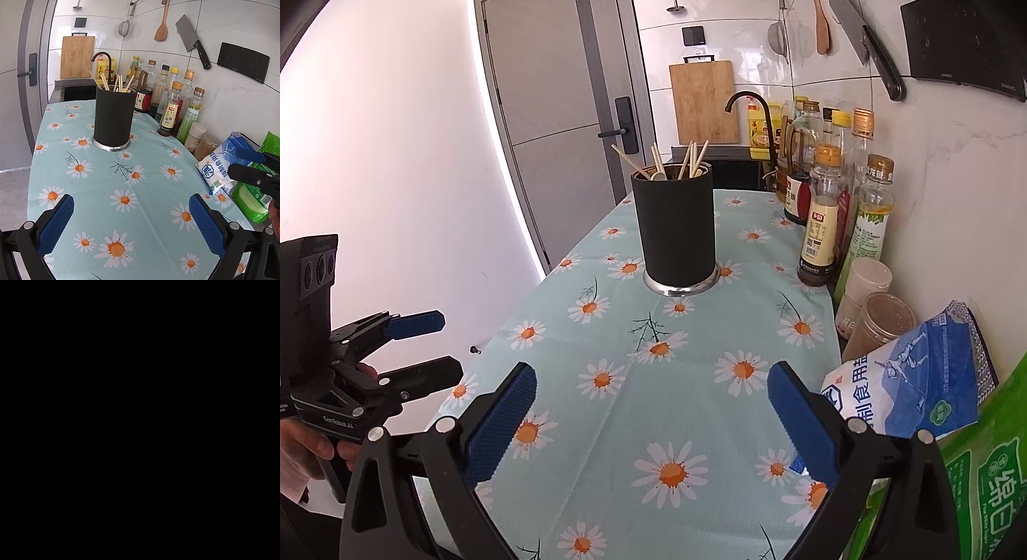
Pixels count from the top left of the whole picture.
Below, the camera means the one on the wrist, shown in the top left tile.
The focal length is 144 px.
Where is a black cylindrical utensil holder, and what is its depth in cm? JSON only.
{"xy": [113, 117], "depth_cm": 34.6}
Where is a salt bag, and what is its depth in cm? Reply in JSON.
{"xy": [222, 165], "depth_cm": 33.6}
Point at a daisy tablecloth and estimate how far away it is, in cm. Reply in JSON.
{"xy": [131, 186], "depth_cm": 31.4}
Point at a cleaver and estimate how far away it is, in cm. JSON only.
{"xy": [192, 40], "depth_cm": 38.0}
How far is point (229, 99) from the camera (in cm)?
34.5
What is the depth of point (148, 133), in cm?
51.6
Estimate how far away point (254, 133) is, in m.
0.29
